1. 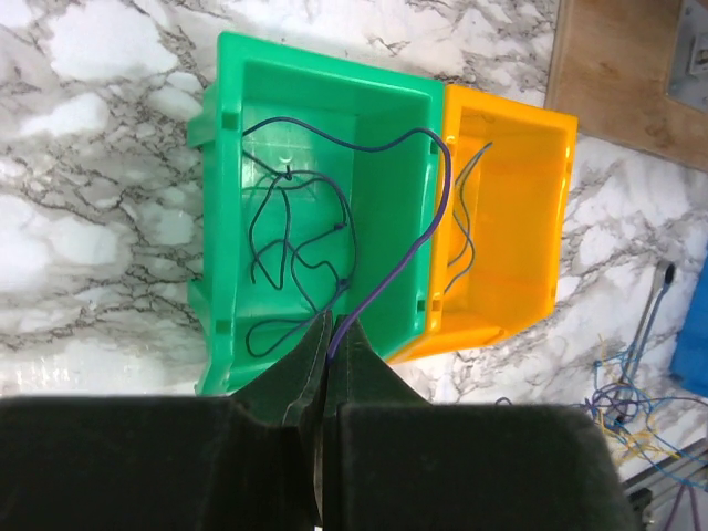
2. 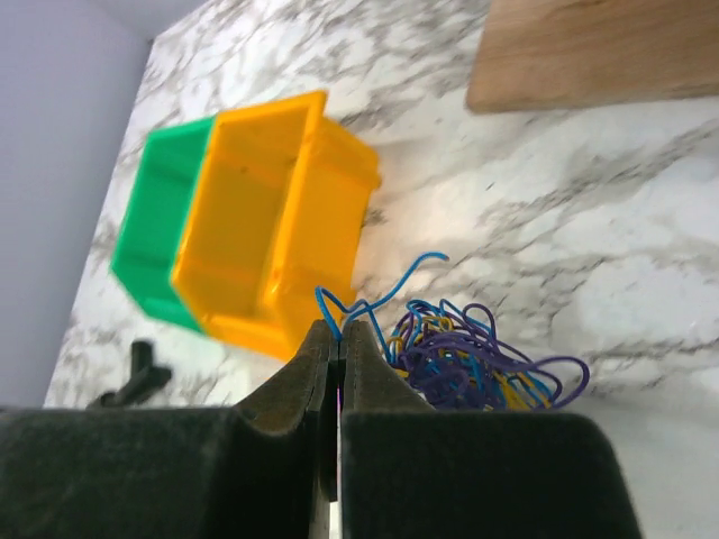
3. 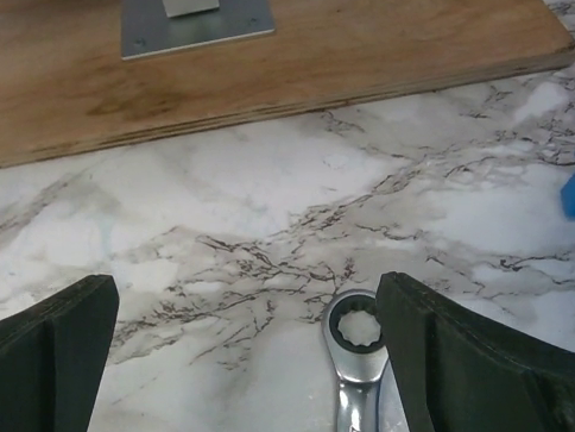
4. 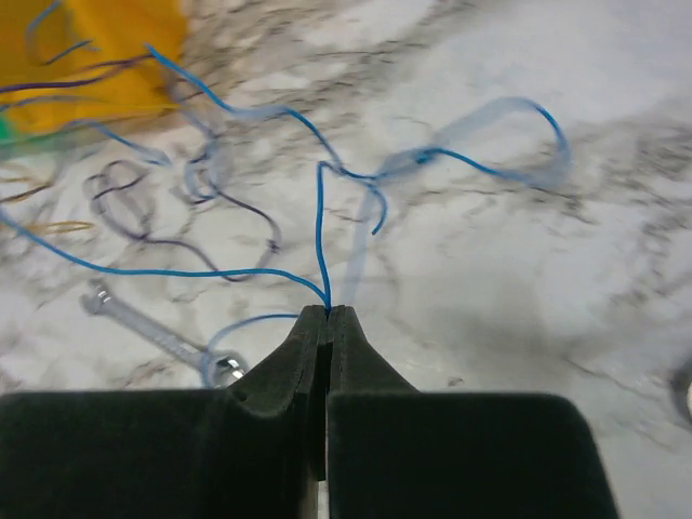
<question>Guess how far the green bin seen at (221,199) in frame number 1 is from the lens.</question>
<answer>It's about 18.4 cm away.</answer>
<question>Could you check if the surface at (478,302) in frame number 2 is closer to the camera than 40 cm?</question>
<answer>yes</answer>
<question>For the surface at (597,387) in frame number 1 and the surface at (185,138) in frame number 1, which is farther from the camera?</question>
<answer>Probably the surface at (597,387) in frame number 1.</answer>
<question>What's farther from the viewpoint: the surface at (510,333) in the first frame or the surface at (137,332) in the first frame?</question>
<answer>The surface at (510,333) in the first frame lies farther out.</answer>
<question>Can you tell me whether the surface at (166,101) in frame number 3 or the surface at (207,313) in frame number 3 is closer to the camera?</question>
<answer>The surface at (207,313) in frame number 3, by the look of it.</answer>
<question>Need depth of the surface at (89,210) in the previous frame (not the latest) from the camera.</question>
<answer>About 24.9 cm.</answer>
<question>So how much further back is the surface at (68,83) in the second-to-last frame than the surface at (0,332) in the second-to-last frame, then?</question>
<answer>19.4 cm.</answer>
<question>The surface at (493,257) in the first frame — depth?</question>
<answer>34.9 cm.</answer>
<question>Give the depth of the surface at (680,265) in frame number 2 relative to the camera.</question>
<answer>I'd estimate 20.8 cm.</answer>
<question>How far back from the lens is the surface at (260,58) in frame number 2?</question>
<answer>About 49.5 cm from the camera.</answer>
